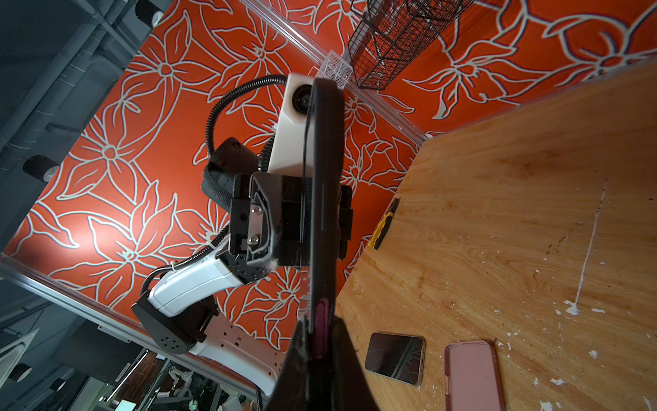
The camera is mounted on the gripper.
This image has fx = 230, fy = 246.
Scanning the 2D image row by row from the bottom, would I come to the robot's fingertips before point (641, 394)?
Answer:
no
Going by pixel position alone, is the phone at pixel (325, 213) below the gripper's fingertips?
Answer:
no
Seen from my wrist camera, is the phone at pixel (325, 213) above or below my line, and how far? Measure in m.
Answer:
up 0.049
